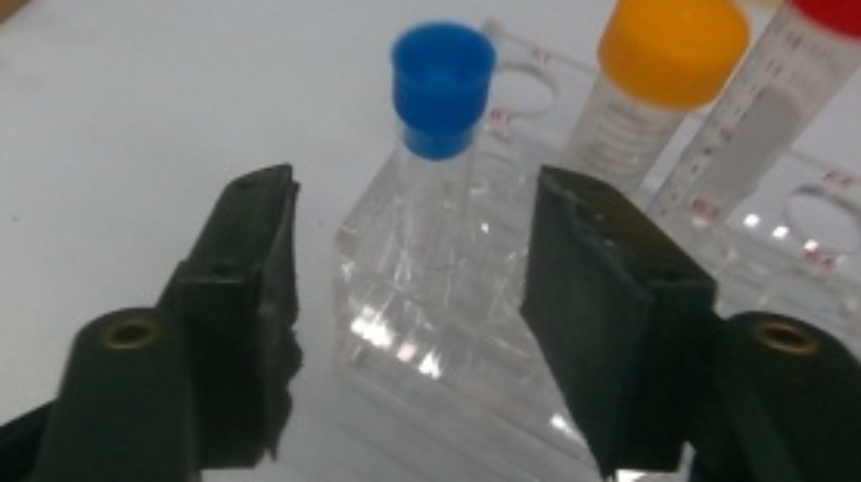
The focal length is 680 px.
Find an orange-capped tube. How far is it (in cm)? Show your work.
Position in the image: (676, 38)
Edges: (598, 56), (698, 106)
Size in pixels = √((698 - 598)² + (106 - 56)²) = 112 px
True size ≈ 1.8 cm
Depth = focal length × true size / size in pixels = 680 × 1.8 / 112 = 10.9 cm
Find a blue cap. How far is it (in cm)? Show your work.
Position in the image: (442, 51)
Edges: (442, 23), (442, 157)
Size in pixels = 157 - 23 = 134 px
True size ≈ 2.2 cm
Depth = focal length × true size / size in pixels = 680 × 2.2 / 134 = 11.2 cm
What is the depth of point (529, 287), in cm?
10.9
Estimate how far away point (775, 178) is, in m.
0.150
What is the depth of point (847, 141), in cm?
25.0
